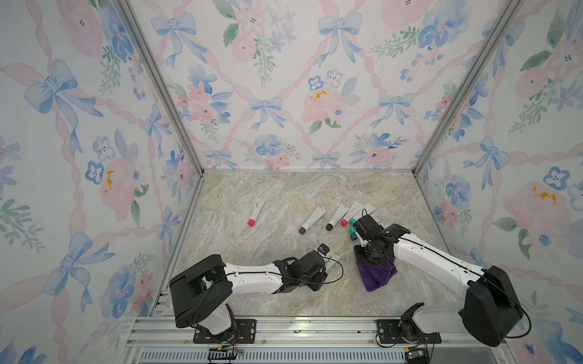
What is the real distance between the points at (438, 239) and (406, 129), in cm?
52.1
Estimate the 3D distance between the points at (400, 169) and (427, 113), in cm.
34.6
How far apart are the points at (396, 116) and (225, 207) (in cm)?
89.2
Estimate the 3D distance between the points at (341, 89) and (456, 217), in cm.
72.8
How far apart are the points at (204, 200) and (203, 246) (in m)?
0.250
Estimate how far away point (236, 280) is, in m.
0.483
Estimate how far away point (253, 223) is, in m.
1.015
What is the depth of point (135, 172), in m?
0.762
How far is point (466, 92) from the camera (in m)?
0.894
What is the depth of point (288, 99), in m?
0.960
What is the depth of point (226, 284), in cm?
46.5
